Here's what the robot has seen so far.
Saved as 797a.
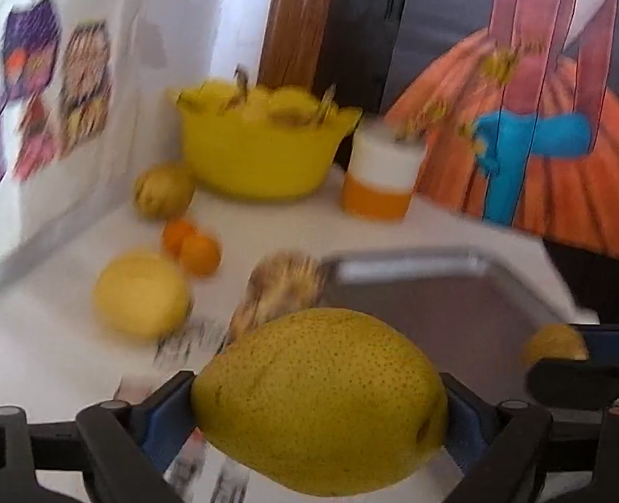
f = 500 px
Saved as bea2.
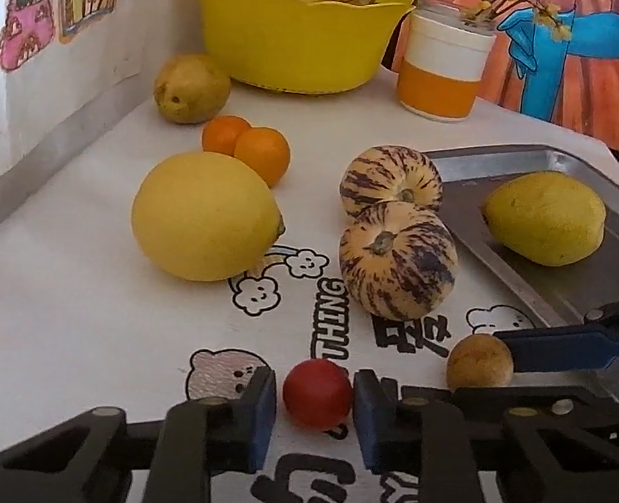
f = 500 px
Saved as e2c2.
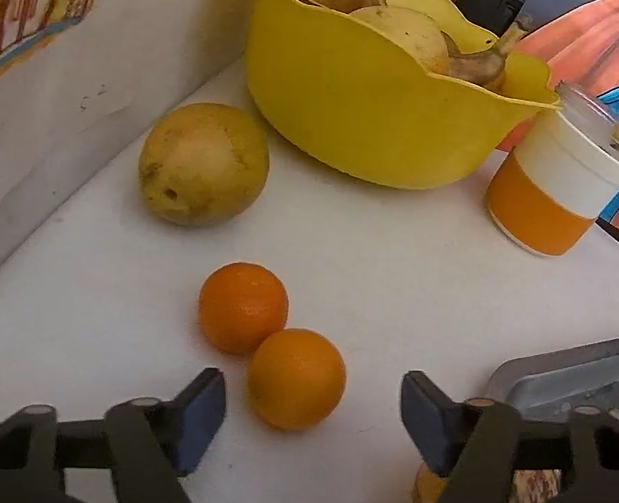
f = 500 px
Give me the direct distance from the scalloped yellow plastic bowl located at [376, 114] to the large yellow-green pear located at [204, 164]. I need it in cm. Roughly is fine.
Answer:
9
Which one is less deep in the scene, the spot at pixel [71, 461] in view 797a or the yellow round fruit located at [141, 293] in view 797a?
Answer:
spot at pixel [71, 461] in view 797a
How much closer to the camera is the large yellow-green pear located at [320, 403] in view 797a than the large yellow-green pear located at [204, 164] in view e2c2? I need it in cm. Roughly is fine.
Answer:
7
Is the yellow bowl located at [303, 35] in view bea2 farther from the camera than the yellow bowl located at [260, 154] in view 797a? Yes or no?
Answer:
no
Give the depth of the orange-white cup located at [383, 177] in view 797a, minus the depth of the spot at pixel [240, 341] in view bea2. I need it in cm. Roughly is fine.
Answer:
32
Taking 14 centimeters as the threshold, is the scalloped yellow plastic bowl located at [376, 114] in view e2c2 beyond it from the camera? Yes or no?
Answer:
yes
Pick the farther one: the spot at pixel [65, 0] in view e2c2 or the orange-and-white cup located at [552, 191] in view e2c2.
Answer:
orange-and-white cup located at [552, 191] in view e2c2
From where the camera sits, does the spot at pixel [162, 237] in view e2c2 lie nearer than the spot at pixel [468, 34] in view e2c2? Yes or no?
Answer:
yes
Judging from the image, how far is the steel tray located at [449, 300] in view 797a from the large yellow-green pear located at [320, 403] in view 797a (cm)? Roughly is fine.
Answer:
33
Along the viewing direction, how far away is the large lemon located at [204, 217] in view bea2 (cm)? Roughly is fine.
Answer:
18
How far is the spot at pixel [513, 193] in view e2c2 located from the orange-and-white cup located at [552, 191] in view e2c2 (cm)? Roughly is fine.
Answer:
3
